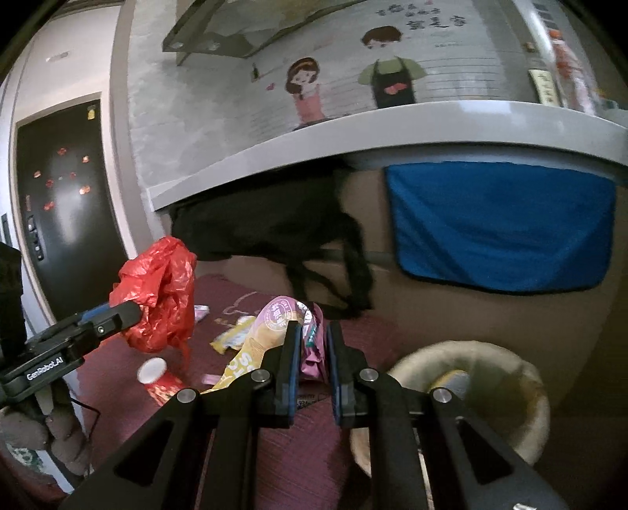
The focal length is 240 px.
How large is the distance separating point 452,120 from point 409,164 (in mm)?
89

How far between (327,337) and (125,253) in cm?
250.5

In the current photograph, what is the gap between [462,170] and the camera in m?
0.240

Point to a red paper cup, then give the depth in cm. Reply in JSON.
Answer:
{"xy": [157, 379], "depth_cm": 23.5}

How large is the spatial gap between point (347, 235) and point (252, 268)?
0.315m

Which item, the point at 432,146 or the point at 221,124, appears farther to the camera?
the point at 221,124

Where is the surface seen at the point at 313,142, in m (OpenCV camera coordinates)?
(0.001, -0.182, 0.325)

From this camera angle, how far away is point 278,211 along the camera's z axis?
0.425 meters

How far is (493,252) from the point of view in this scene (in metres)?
0.248

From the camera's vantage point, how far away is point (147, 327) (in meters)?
0.154

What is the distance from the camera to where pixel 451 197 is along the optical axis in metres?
0.260

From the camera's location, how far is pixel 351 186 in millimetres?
347

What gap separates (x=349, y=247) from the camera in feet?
1.140

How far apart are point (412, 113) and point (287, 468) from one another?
0.442 meters

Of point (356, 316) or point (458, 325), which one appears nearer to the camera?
point (458, 325)

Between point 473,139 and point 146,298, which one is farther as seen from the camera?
point 473,139

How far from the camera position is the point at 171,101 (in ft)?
2.567

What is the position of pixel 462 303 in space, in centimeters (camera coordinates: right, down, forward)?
(22.6, 5.6, 31.1)

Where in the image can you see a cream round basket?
(510, 377)
